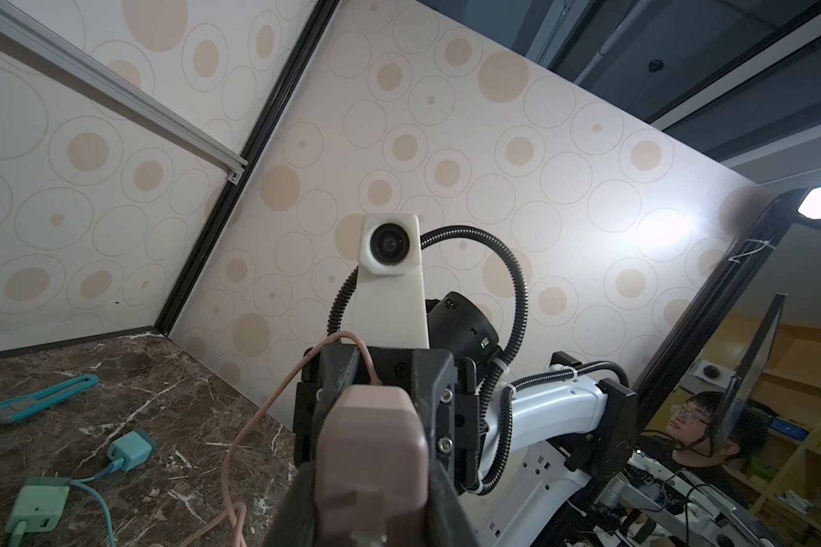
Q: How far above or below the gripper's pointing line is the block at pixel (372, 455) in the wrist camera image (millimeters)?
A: 19 up
